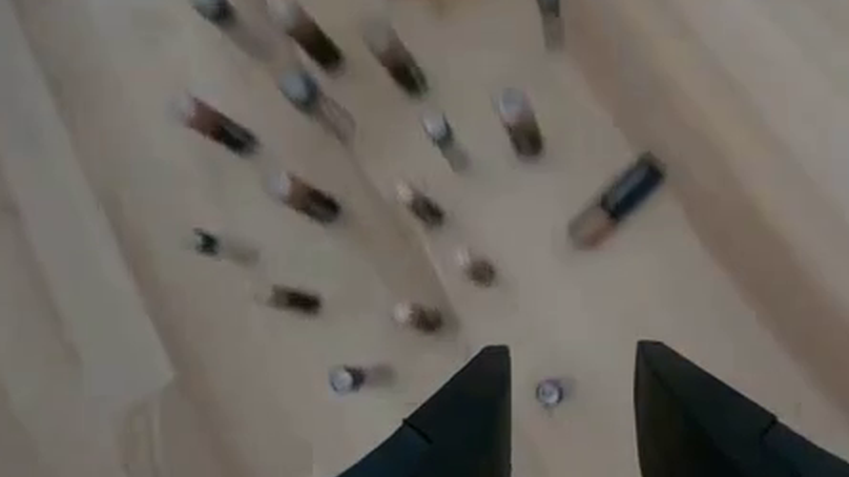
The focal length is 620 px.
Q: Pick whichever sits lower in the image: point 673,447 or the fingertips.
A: point 673,447
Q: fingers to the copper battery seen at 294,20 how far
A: 23.6 cm
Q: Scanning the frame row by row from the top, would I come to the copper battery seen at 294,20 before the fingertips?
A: yes
